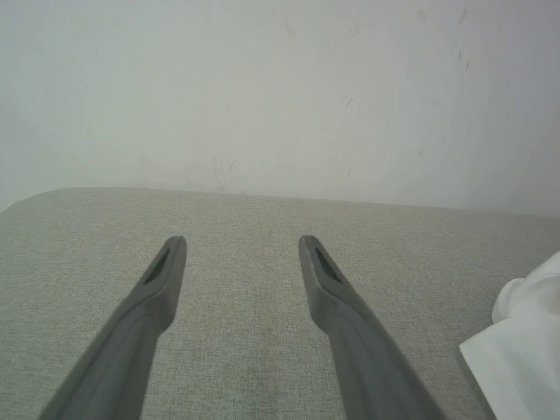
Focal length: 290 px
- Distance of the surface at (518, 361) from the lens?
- The surface at (518, 361) sits about 17.7 cm away.
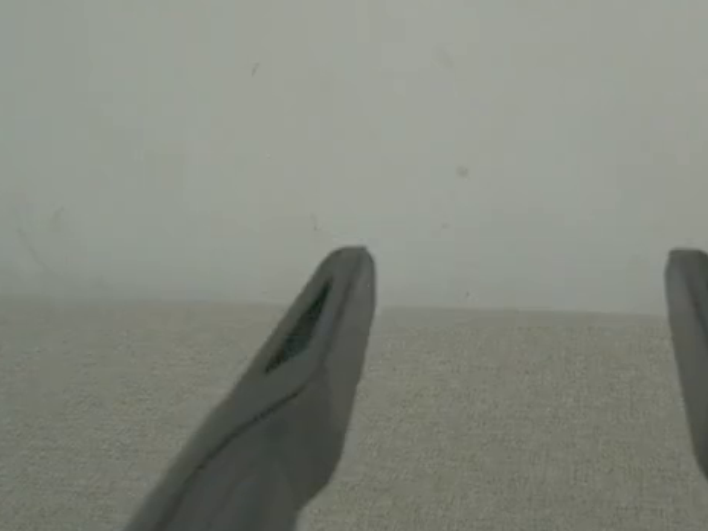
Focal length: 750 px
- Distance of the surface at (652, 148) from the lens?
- The surface at (652, 148) sits about 53.3 cm away.
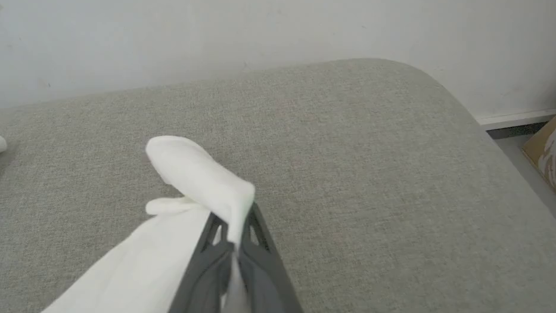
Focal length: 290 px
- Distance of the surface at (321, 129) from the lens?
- The surface at (321, 129) sits about 25.0 cm away.
